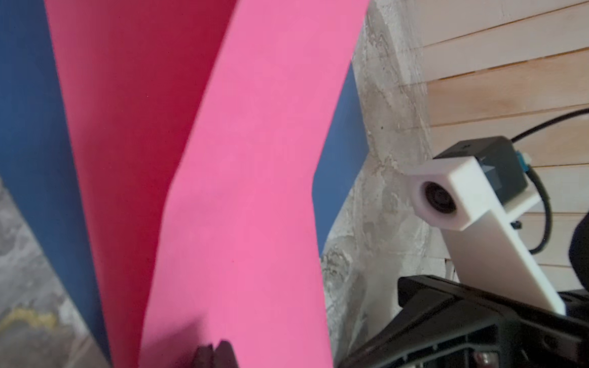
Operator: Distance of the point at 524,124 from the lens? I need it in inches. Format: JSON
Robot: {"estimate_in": 22}
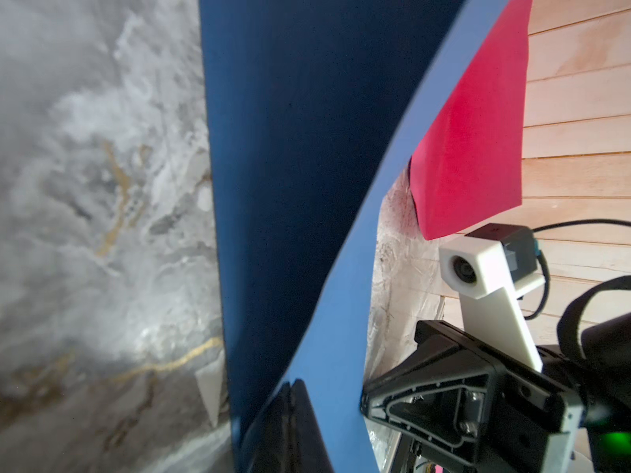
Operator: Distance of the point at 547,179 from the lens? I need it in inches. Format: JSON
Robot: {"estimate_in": 20}
